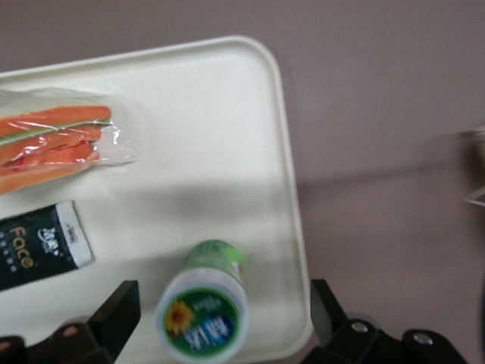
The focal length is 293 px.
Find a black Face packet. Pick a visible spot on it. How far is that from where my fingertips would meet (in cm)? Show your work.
Where the fingertips would meet: at (227, 282), depth ≈ 15.5 cm
Black Face packet: at (41, 245), depth ≈ 21.5 cm
Ahead = object depth - fingertip depth = 21.5 - 15.5 = 6.0 cm
Right of the fingertips ≈ -14.2 cm
Down from the fingertips ≈ -0.7 cm
Straight-line distance = √(ahead² + right² + down²) = √(6.0² + (-14.2)² + (-0.7)²) = 15.4 cm
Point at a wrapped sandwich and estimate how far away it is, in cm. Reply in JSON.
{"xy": [58, 143], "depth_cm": 19.4}
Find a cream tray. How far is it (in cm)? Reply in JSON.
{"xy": [211, 130], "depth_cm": 23.9}
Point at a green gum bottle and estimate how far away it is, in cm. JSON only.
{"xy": [204, 303], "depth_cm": 15.7}
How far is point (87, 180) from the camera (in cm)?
24.2
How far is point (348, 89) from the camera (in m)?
0.240
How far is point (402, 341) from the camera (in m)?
0.095
